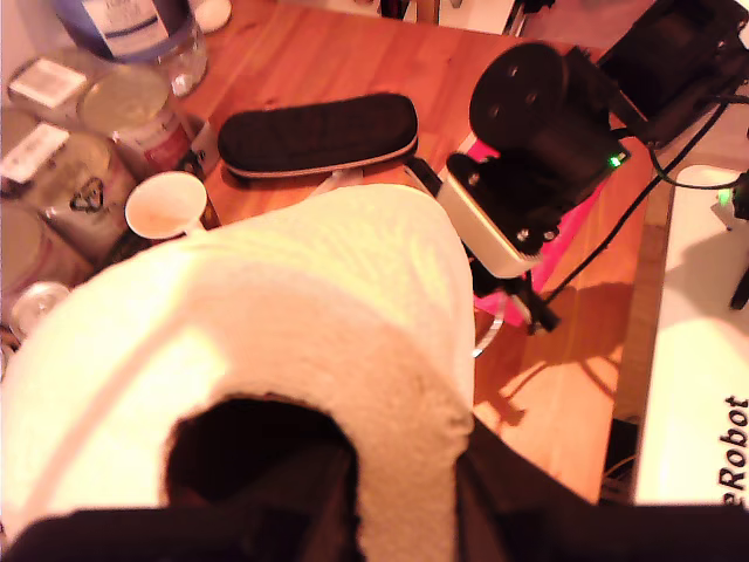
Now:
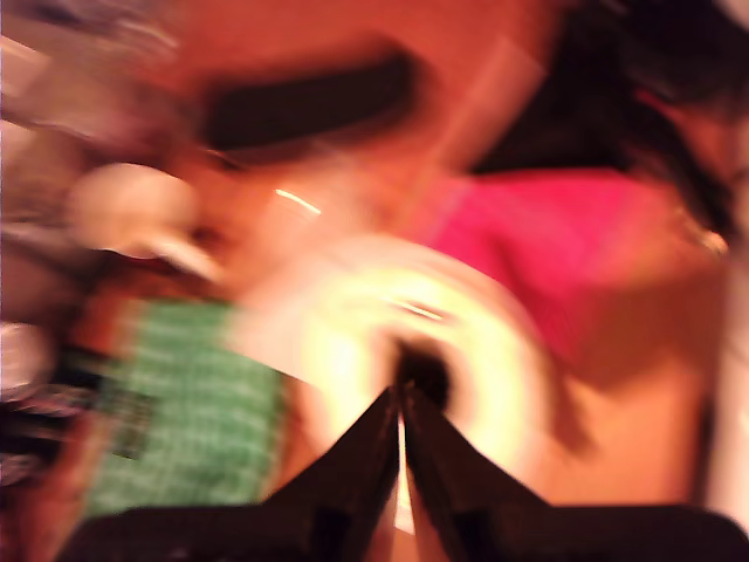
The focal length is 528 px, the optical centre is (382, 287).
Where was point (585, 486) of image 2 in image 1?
[538, 428]
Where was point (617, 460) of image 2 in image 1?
[564, 407]
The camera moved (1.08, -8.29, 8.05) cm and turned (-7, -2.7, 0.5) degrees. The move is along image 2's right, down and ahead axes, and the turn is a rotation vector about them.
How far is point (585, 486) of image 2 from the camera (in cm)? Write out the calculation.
Same point in image 1: (538, 428)
Lens distortion: small
Without the rotation = (538, 428) rotated by (7, 2.7, -0.5) degrees = (562, 361)
Shift in y = 361 - 486 = -125 px
Pixels from centre = 361 - 287 = 74 px
Depth = (focal length * move down - pixels from centre * move ahead) / shift = (528 * (-8.29) - 74 * 8.05) / (-125) = (-4377.12 - 595.7) / (-125) = -4972.82 / (-125) = 39.8 cm
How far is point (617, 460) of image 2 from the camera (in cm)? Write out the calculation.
Same point in image 1: (564, 407)
Lens distortion: small
Without the rotation = (564, 407) rotated by (7, 2.7, -0.5) degrees = (589, 340)
Shift in y = 340 - 460 = -120 px
Pixels from centre = 340 - 287 = 53 px
Depth = (focal length * move down - pixels from centre * move ahead) / shift = (528 * (-8.29) - 53 * 8.05) / (-120) = (-4377.12 - 426.65) / (-120) = -4803.77 / (-120) = 40.0 cm
